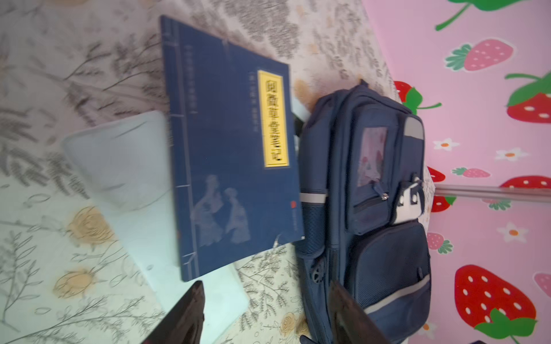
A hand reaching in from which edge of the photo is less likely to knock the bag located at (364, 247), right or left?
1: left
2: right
1
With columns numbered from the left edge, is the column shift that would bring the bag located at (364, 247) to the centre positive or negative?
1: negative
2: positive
1
